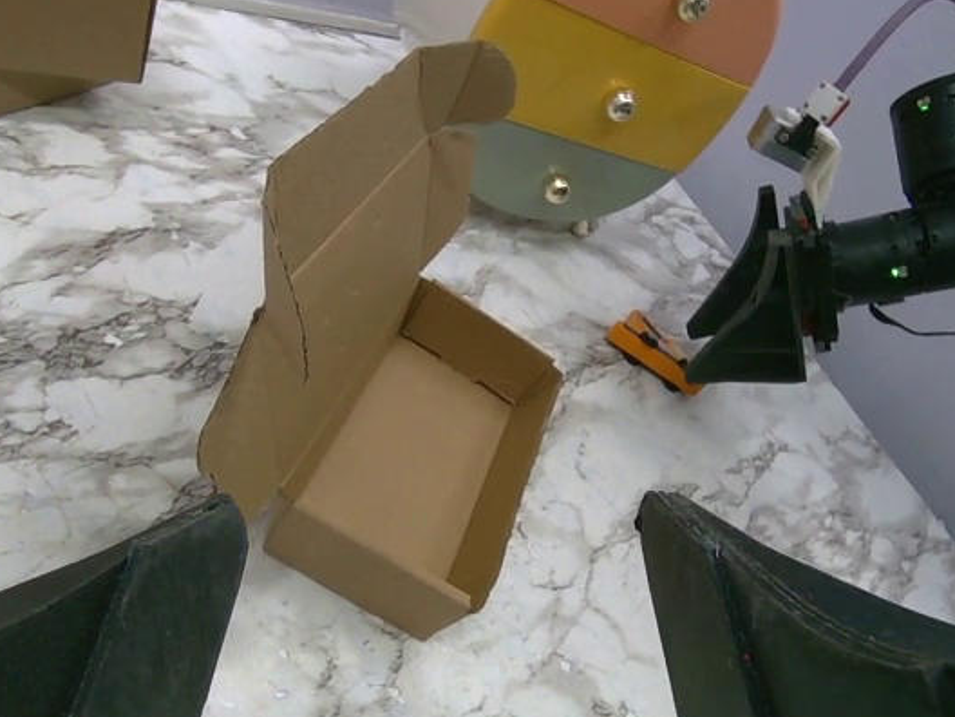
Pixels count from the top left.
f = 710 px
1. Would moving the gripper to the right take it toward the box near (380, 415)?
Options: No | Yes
No
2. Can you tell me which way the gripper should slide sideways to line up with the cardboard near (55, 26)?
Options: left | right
left
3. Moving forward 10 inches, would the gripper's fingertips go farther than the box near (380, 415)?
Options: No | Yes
Yes
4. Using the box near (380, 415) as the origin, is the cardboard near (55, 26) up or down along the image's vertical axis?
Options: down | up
up
